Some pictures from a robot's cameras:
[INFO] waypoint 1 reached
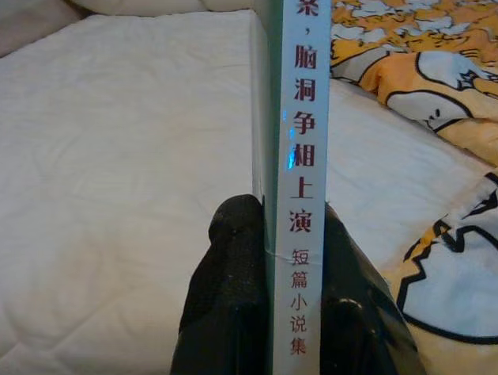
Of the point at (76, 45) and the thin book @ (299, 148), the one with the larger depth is the point at (76, 45).
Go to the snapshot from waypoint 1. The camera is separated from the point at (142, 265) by 333 mm.
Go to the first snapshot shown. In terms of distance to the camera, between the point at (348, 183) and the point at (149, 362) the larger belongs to the point at (348, 183).
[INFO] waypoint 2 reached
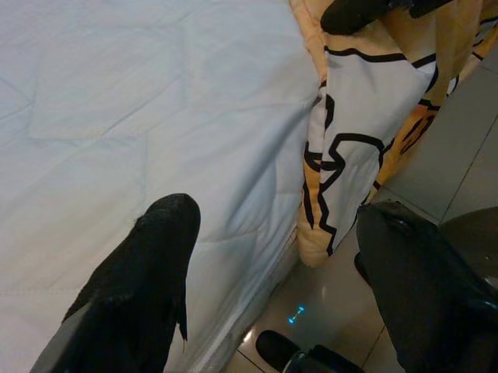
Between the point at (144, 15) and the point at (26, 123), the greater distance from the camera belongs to the point at (144, 15).
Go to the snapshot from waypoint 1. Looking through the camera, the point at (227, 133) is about 513 mm away.
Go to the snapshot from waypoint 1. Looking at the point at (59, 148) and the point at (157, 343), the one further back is the point at (59, 148).
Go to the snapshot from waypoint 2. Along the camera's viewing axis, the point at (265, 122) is 242 mm out.
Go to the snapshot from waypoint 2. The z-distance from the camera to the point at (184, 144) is 233 mm.
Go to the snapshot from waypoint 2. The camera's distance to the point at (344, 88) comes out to 254 mm.
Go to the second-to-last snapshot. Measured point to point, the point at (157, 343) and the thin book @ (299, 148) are 292 mm apart.
